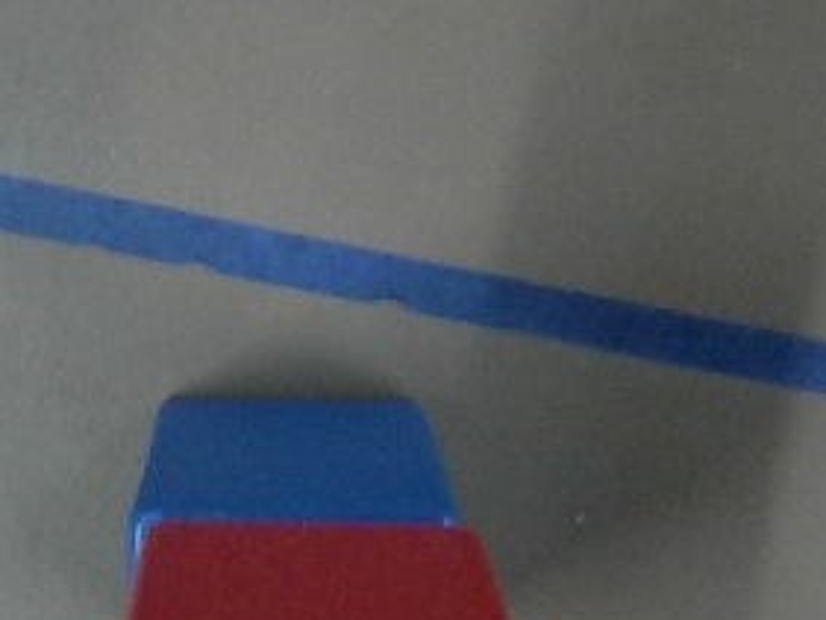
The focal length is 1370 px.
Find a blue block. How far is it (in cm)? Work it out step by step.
Location: (230, 459)
Edge pixels: (140, 487), (436, 444)
Size in pixels = sqrt((436 - 140)^2 + (487 - 444)^2) = 299 px
Real size: about 5.1 cm
Depth = focal length * real size / size in pixels = 1370 * 5.1 / 299 = 23.4 cm
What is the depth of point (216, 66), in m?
0.236
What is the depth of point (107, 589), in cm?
25.4
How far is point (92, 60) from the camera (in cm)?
23.5
